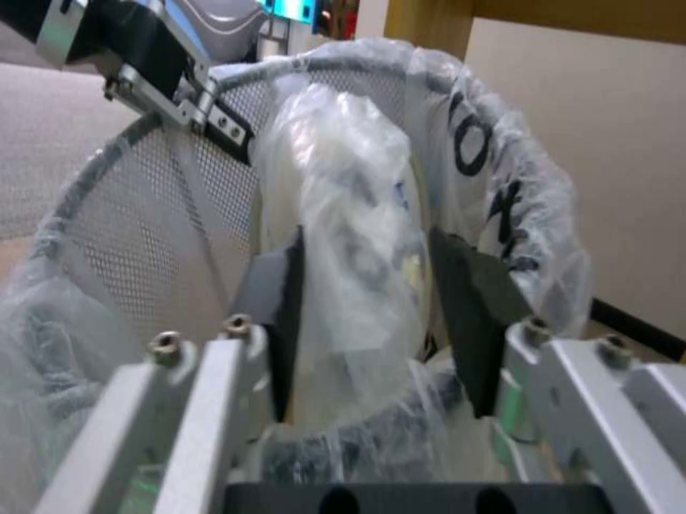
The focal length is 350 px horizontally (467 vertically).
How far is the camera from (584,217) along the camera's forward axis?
1.016m
